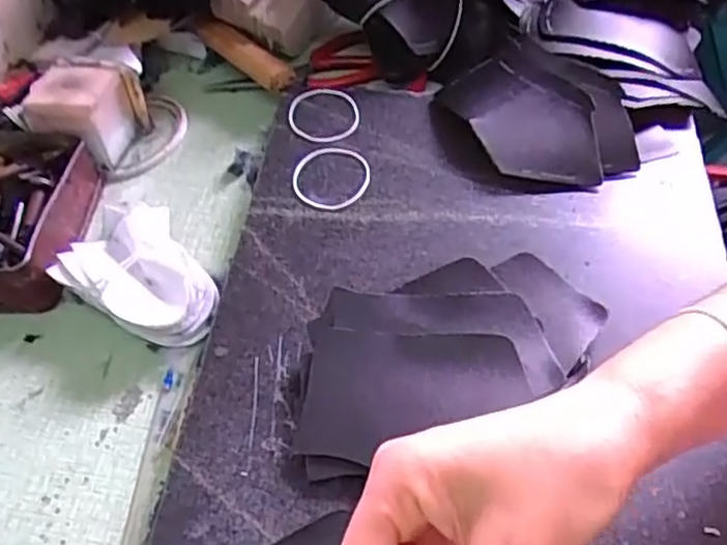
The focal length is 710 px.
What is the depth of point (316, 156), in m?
0.476
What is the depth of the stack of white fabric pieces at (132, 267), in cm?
44.1
